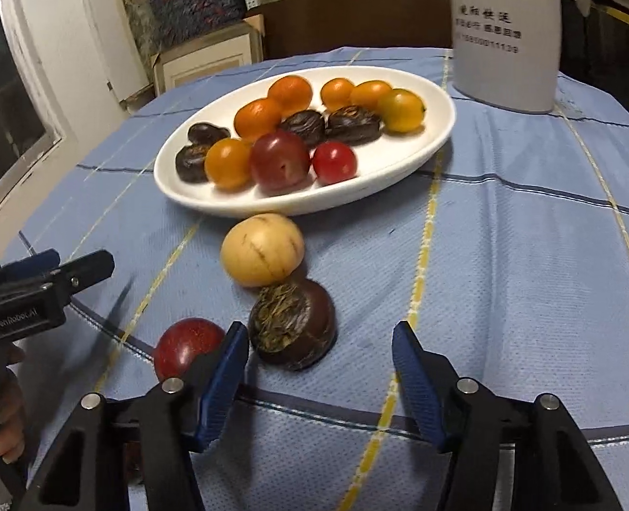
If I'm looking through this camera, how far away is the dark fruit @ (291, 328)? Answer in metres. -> 0.118
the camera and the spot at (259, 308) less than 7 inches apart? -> yep
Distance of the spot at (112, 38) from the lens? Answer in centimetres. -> 88.5
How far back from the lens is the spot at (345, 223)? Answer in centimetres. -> 18.0
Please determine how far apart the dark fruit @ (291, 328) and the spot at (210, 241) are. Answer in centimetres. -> 10.5
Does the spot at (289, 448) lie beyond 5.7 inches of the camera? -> nope
